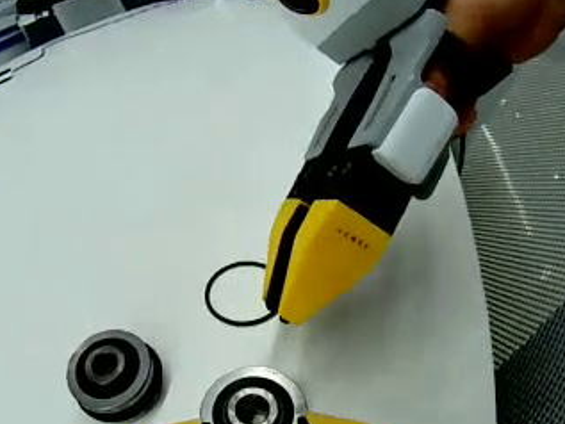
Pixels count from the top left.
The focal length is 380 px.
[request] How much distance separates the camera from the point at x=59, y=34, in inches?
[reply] ~48.3in
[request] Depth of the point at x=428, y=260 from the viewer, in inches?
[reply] ~8.4in
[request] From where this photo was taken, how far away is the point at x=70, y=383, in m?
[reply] ~0.134m
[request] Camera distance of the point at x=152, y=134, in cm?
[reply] ~35.0cm
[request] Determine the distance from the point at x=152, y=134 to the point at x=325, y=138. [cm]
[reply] ~23.3cm
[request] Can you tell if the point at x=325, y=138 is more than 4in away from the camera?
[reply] Yes
